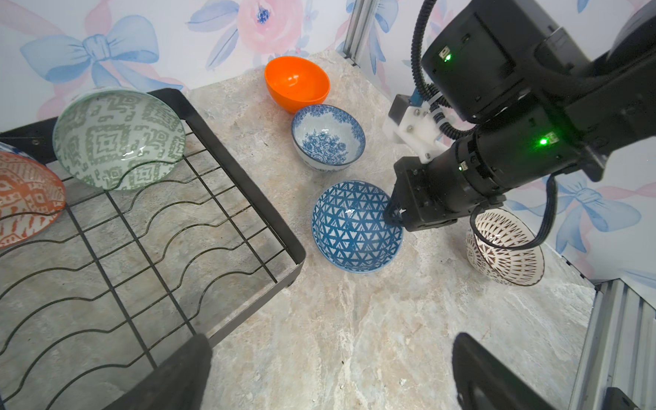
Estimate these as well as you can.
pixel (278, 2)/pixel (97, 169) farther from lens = Pixel (278, 2).
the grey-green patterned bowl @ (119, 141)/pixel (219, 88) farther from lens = Pixel (219, 88).
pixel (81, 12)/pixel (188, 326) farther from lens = Pixel (81, 12).
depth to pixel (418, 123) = 10 inches.
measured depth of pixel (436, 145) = 10 inches.
